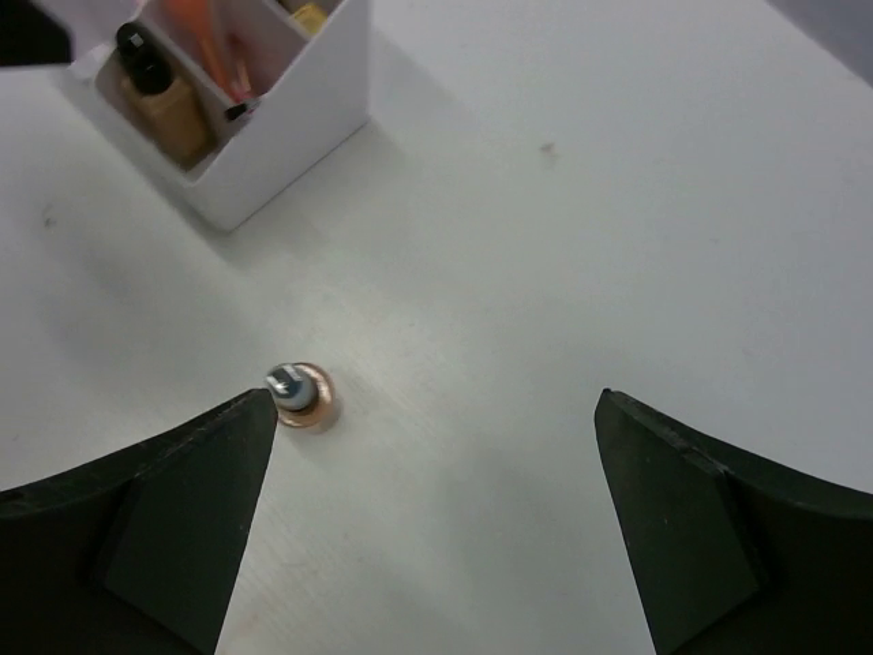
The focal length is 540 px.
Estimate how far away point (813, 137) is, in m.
0.424
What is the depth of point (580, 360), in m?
0.363
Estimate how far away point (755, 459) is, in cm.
9.0
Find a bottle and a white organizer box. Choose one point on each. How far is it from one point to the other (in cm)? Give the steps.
Bottle: at (156, 89), depth ≈ 30.5 cm
White organizer box: at (310, 81), depth ≈ 30.0 cm
Difference across the image ≈ 9.0 cm
Depth difference = 30.5 − 30.0 = 0.5 cm
Distance = √(difference across the image² + depth difference²) = √(9.0² + 0.5²) = 9.0 cm
